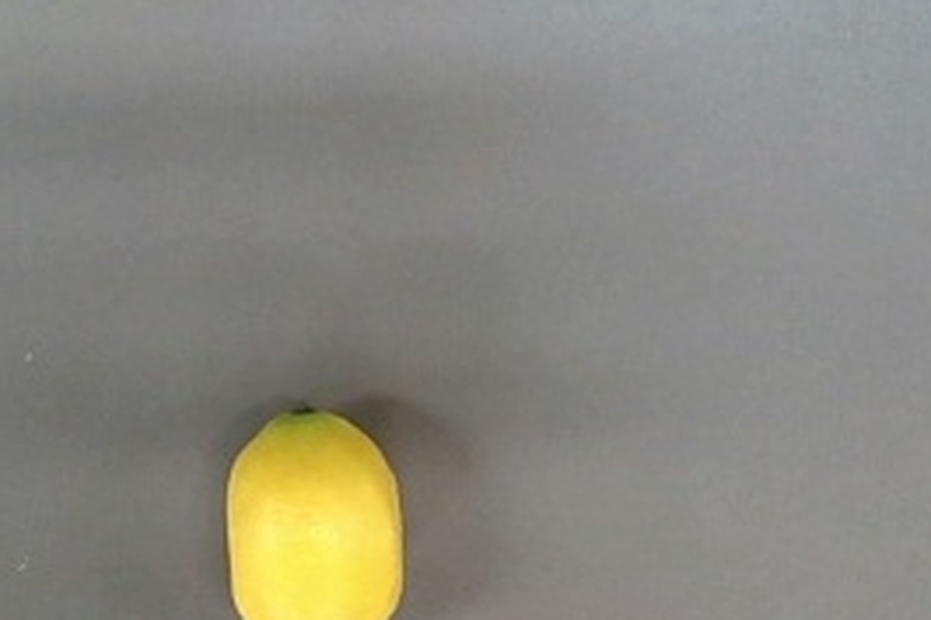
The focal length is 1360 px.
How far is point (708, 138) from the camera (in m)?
0.479
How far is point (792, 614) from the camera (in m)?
0.525
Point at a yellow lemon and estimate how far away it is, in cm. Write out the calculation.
Pixel: (316, 534)
Opposite edges: (229, 534), (400, 534)
Size in pixels = 400 − 229 = 171 px
True size ≈ 5.8 cm
Depth = focal length × true size / size in pixels = 1360 × 5.8 / 171 = 46.1 cm
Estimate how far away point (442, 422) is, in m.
0.504
